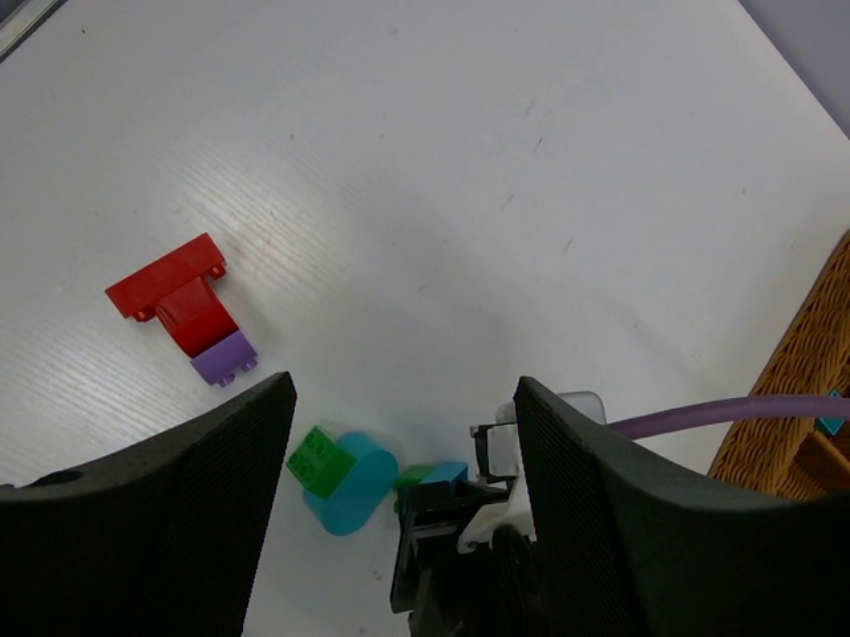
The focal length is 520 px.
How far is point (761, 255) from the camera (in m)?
0.498
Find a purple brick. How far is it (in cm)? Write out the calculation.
Pixel: (223, 354)
Endpoints: (202, 376), (250, 345)
Apparent size = sqrt((250 - 202)^2 + (376 - 345)^2) = 57 px
Actual size ≈ 3.1 cm
Depth = focal length * actual size / apparent size = 520 * 3.1 / 57 = 28.3 cm
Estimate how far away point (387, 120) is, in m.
0.385
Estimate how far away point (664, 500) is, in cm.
6.3
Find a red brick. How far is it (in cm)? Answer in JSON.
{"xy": [170, 285], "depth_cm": 29.6}
